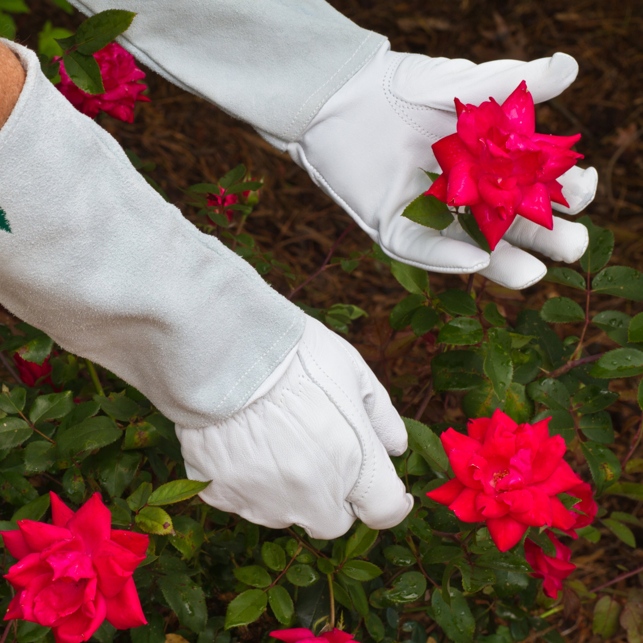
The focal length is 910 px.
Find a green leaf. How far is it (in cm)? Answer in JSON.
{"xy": [499, 360], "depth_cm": 53.2}
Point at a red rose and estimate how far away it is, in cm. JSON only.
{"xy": [501, 165], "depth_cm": 47.5}
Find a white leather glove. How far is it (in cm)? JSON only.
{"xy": [399, 151], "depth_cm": 59.8}
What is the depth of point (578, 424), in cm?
58.6
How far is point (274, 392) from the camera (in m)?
0.501
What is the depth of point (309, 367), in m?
0.506
